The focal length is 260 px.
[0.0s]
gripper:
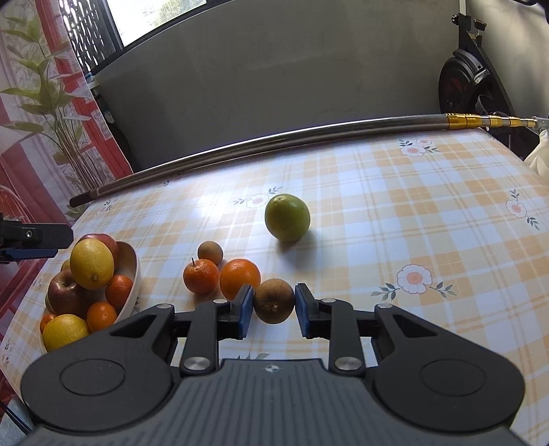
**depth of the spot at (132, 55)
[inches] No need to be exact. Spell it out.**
Forty-five inches

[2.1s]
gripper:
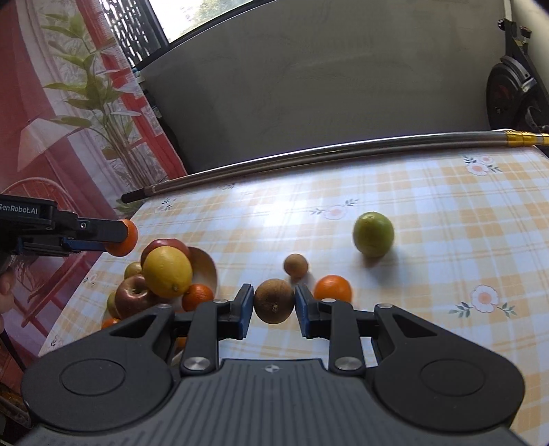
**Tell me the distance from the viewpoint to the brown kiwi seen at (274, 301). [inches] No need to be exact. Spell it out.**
Five inches

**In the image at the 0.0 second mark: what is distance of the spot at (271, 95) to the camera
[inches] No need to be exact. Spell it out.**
Fifty-one inches

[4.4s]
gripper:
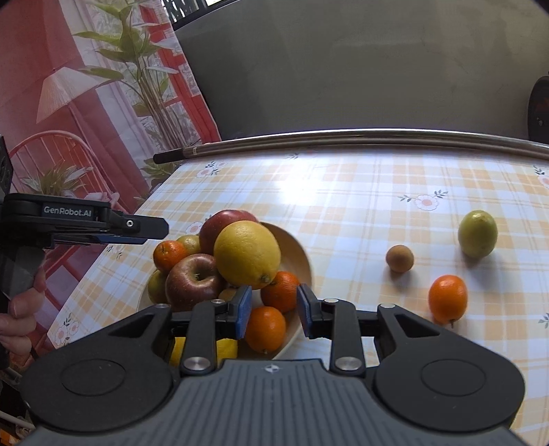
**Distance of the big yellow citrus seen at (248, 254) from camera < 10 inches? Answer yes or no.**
Yes

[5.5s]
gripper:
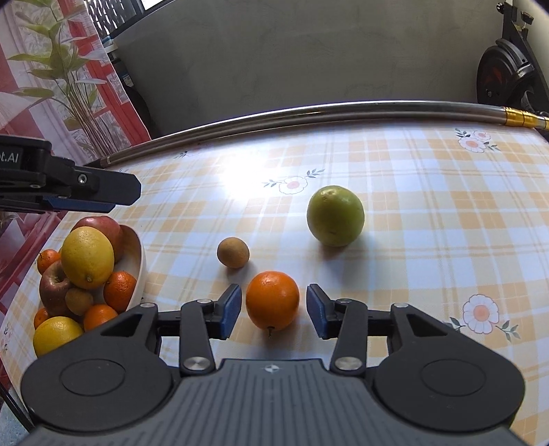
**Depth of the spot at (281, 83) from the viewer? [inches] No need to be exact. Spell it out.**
Forty-nine inches

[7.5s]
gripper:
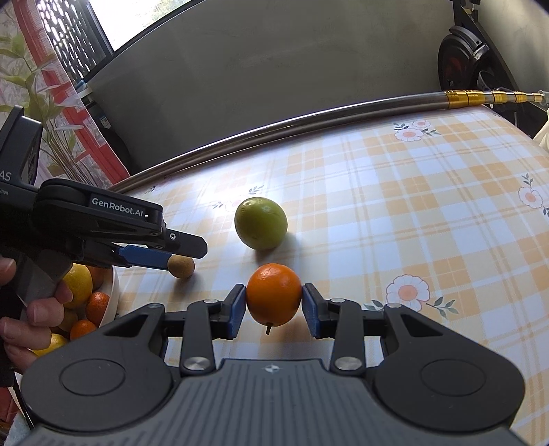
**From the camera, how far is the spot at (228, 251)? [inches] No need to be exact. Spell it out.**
Ten inches

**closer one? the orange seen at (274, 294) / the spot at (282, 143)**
The orange seen at (274, 294)

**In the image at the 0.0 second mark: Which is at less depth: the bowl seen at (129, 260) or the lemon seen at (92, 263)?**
The lemon

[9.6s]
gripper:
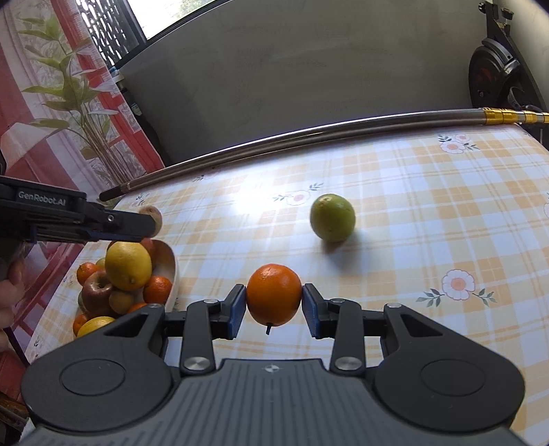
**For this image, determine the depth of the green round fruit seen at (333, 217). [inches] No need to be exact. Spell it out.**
Nine inches

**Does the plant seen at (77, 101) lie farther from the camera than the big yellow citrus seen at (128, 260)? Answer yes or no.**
Yes

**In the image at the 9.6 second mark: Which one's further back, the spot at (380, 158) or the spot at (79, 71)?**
The spot at (79, 71)

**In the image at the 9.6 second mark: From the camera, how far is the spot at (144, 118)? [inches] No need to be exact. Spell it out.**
Sixty inches

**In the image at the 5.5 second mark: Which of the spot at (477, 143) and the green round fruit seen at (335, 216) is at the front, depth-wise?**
The green round fruit seen at (335, 216)

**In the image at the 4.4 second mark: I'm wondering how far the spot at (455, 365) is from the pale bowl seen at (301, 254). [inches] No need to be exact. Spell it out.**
Eight inches

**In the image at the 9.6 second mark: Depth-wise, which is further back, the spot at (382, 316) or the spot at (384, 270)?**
The spot at (384, 270)

